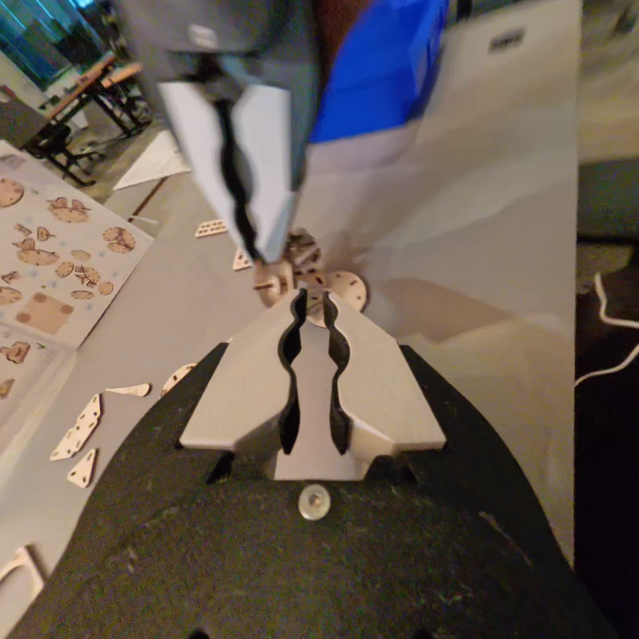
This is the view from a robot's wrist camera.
The surface at (533, 8) appears at a camera distance of 0.32 m.
The 3D distance between the surface at (533, 8) and the surface at (19, 51) comes to 6.21 m.
Of the surface at (601, 322) and the surface at (19, 51), the lower depth value goes to the surface at (601, 322).
